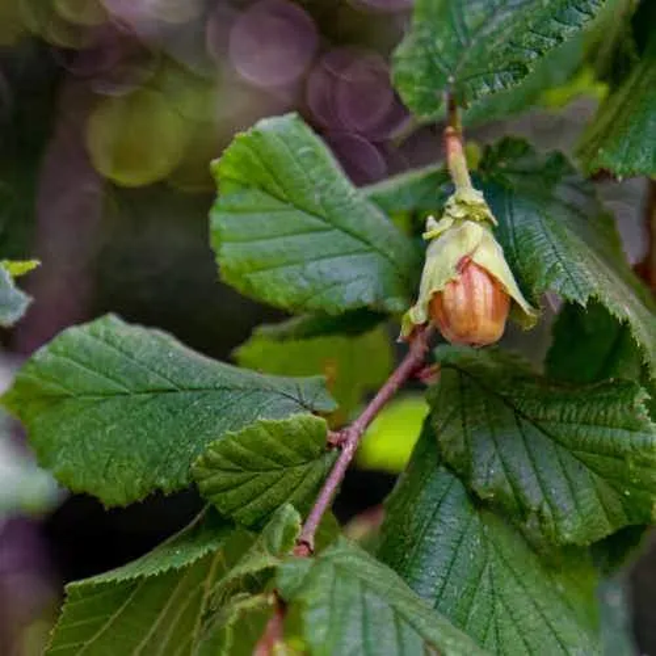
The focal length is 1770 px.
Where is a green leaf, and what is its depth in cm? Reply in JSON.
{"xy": [303, 227], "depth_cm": 38.4}
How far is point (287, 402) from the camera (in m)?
0.353
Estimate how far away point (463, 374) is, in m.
0.373
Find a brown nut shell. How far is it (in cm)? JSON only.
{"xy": [471, 307], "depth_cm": 33.4}
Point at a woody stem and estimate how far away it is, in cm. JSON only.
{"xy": [357, 433], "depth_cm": 34.3}
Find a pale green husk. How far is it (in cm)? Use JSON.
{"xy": [458, 246], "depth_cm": 34.3}
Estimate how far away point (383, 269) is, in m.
0.375
